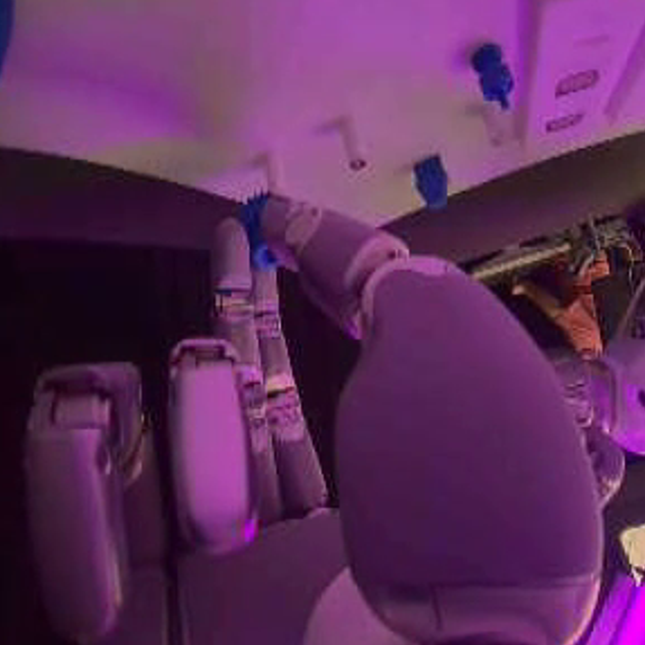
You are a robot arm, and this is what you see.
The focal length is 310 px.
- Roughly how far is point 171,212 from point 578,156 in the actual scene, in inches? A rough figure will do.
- 13 in
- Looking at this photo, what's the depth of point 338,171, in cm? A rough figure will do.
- 17 cm
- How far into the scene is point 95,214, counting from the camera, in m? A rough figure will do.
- 0.15 m
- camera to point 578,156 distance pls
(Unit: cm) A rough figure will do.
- 19 cm
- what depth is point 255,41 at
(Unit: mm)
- 80 mm
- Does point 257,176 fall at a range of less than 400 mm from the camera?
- yes
